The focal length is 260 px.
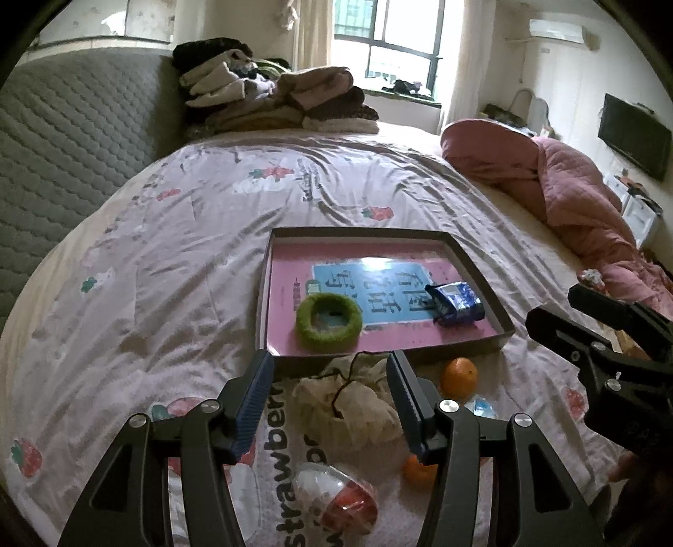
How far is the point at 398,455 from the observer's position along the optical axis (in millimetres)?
192

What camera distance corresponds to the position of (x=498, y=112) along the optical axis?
208.7 cm

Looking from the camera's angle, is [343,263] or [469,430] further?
[343,263]

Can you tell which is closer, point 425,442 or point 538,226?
point 425,442

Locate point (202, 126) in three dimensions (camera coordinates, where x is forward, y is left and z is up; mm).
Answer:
(984, 646, 804)

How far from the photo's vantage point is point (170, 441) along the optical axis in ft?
0.20

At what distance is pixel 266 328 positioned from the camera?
28.1cm

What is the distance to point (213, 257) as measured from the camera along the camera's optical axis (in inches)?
14.11

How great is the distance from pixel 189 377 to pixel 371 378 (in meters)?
0.18

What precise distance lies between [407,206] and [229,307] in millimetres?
426

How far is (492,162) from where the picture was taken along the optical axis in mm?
709

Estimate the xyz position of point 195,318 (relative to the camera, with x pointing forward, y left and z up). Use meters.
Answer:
(0.283, 0.165, -0.036)

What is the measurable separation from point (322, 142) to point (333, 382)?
2.795 ft

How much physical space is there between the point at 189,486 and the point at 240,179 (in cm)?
63.5

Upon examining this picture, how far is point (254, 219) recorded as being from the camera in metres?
0.44

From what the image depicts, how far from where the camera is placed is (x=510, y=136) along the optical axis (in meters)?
0.65

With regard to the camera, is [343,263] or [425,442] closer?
[425,442]

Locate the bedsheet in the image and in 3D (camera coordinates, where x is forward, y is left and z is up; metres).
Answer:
(176, 261), at (0.348, 0.240, 0.043)
